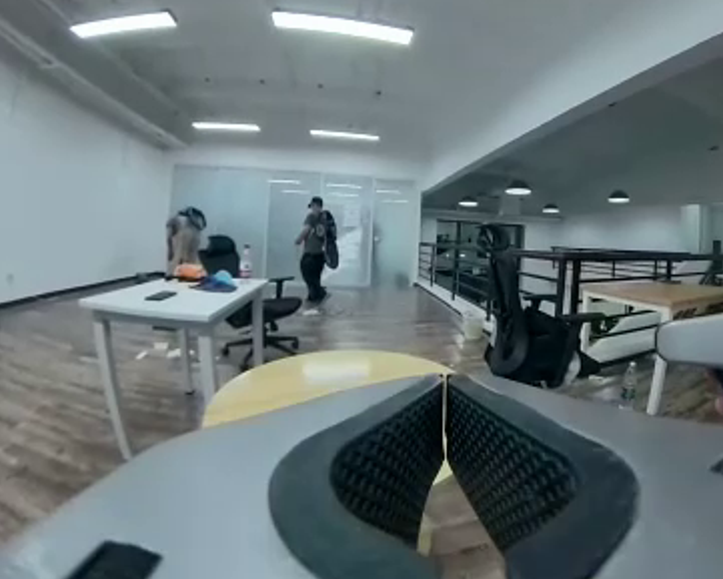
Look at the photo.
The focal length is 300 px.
Prompt: closer to camera: the point at (285, 379) or the point at (571, 241)? Use a full sentence.
Response: In the comparison between the point at (285, 379) and the point at (571, 241), the closer to the camera is the point at (285, 379).

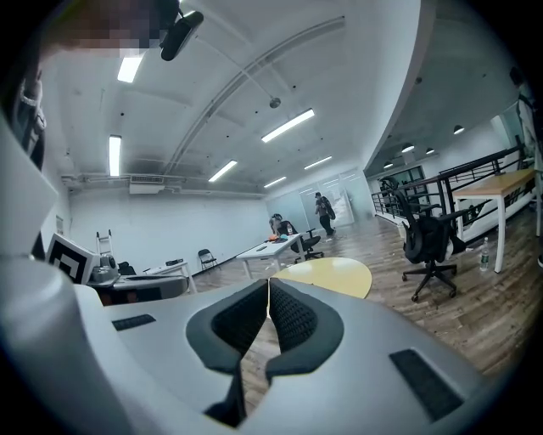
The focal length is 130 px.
Prompt: closer to camera: the table at (335, 276) or the point at (337, 121)? Use a full sentence.
Response: In the comparison between the table at (335, 276) and the point at (337, 121), the closer to the camera is the table at (335, 276).

